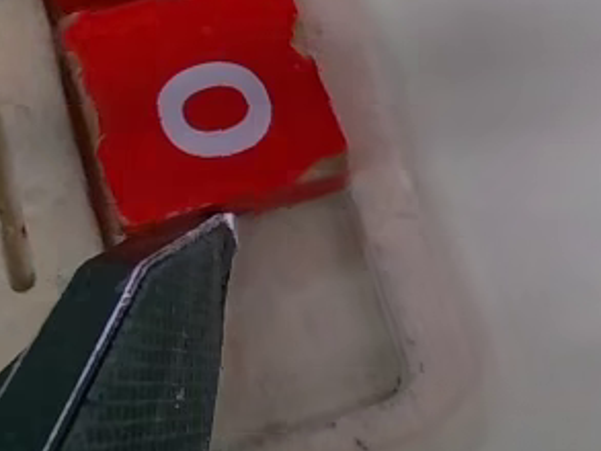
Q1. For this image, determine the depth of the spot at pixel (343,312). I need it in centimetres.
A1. 10.4 centimetres

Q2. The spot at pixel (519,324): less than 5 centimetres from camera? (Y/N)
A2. N

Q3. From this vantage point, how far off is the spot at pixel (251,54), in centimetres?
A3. 11.1 centimetres

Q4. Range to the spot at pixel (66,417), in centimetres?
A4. 6.3 centimetres

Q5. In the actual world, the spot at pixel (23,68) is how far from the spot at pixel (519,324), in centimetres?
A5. 7.3 centimetres

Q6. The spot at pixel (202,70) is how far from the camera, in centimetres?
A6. 11.0 centimetres

